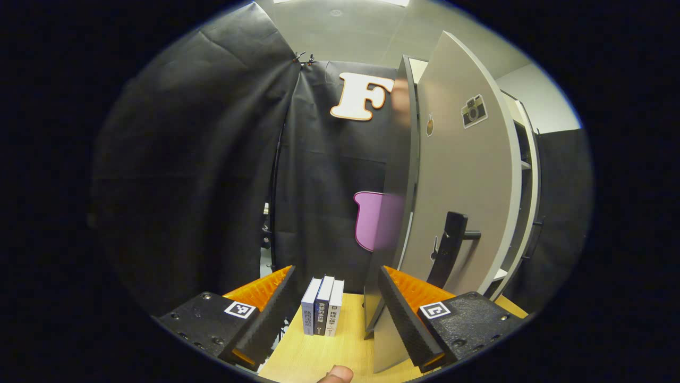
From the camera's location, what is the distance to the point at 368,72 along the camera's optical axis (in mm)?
599

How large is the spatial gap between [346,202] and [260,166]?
36.2 cm

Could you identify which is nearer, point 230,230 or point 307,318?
point 307,318

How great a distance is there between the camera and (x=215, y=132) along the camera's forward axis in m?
0.360

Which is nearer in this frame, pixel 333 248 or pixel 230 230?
pixel 230 230

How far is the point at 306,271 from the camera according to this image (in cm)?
68.8

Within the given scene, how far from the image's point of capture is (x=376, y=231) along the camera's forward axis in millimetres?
635

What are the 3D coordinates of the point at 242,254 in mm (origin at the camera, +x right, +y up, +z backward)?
(-361, -252, -526)

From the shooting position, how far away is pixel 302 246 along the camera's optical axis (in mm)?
669

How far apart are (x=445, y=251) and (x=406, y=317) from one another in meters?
0.077

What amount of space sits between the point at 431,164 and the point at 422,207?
0.287 feet

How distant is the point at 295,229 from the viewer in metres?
0.647

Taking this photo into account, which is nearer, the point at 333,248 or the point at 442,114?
the point at 442,114

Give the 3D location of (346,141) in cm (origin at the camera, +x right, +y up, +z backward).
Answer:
(2.8, 23.5, -63.9)

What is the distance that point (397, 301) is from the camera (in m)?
0.085

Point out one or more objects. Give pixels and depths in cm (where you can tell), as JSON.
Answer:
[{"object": "bench", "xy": [329, 351]}, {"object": "dark handle", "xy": [451, 247], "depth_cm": 11.0}]

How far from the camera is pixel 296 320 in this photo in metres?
0.467

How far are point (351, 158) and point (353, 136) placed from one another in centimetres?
10.4
